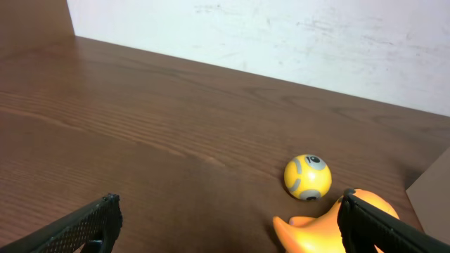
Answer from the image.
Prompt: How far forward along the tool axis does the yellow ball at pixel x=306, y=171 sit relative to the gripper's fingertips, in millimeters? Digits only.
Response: 151

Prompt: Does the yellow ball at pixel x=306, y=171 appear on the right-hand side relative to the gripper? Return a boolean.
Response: true

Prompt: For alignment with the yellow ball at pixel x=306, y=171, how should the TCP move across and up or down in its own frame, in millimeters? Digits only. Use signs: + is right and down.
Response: [97, 97]

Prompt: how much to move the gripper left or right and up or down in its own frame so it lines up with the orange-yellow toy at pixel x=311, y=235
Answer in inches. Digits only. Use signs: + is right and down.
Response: [3.0, 4.1]

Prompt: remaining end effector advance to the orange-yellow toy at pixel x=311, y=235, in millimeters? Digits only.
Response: 69

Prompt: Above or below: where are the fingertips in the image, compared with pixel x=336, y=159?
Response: below

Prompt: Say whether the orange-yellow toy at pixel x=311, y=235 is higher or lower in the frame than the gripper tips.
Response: lower

